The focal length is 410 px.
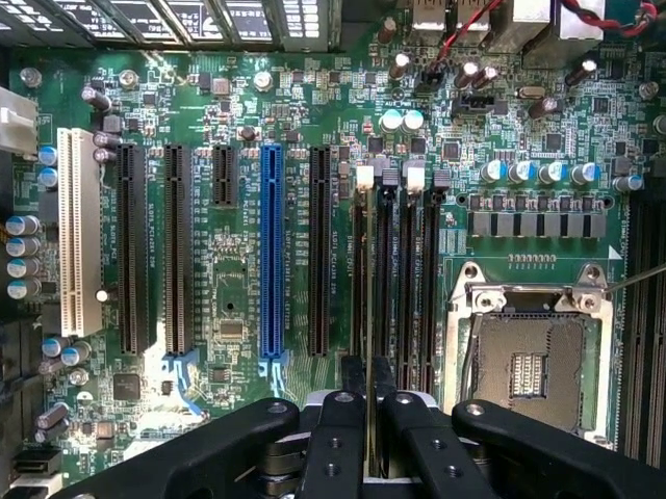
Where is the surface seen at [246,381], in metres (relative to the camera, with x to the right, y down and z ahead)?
(-0.038, 0.057, 0.183)

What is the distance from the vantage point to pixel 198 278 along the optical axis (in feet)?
0.592

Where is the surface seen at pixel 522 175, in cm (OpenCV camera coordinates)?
(8.1, -3.4, 17.3)

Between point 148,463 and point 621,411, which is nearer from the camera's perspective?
point 148,463

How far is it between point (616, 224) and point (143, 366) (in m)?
0.222

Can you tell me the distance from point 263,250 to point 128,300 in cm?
6.2

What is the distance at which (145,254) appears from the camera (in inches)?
6.93

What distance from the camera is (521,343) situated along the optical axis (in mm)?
183

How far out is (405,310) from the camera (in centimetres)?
18.0

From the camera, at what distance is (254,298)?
18.1 centimetres

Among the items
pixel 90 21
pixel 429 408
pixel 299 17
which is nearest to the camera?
pixel 429 408

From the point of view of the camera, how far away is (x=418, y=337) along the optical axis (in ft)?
0.594

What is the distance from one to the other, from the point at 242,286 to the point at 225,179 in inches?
1.84

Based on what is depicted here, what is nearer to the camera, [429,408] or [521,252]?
[429,408]

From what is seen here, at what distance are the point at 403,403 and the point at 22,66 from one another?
0.203m

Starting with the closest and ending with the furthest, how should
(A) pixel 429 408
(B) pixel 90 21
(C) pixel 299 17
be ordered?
1. (A) pixel 429 408
2. (C) pixel 299 17
3. (B) pixel 90 21

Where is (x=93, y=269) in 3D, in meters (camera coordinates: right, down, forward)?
(-0.101, 0.006, 0.171)

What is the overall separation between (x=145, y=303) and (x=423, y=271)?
0.121m

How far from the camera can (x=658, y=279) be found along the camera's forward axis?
0.180m

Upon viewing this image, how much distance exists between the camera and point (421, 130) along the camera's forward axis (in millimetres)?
179

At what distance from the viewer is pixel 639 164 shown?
0.181 m

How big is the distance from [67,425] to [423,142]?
0.202 m
